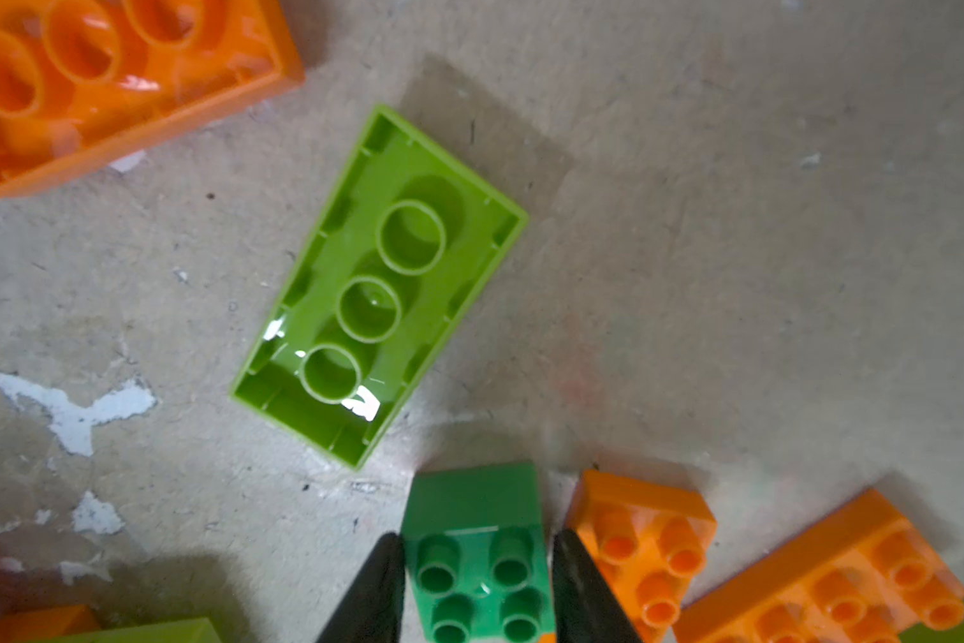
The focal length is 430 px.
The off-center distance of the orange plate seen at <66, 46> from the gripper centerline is 7 cm left.
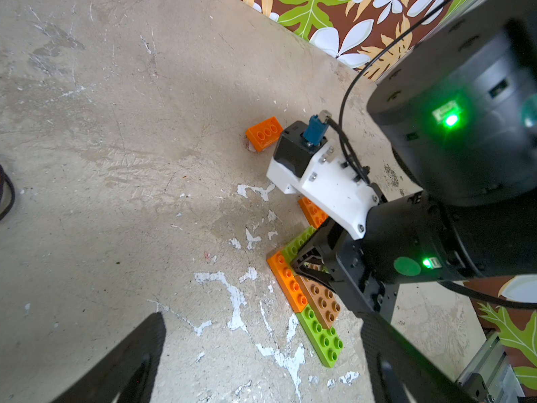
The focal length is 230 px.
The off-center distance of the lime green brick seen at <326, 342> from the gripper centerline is 7 cm right.
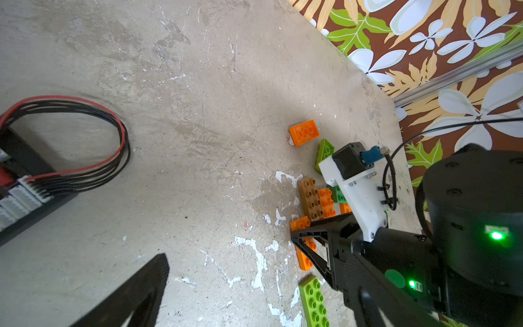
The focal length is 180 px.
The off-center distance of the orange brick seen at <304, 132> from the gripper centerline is 8 cm right.
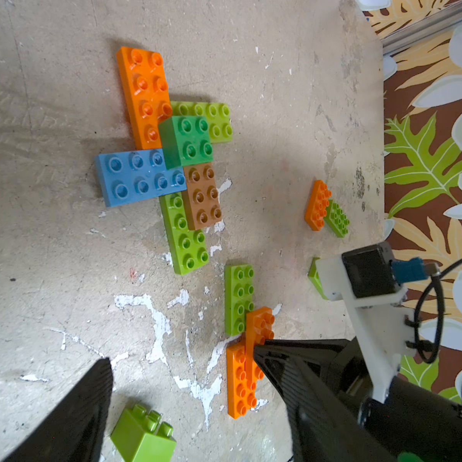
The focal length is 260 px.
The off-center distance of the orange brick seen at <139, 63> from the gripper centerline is 4 cm left.
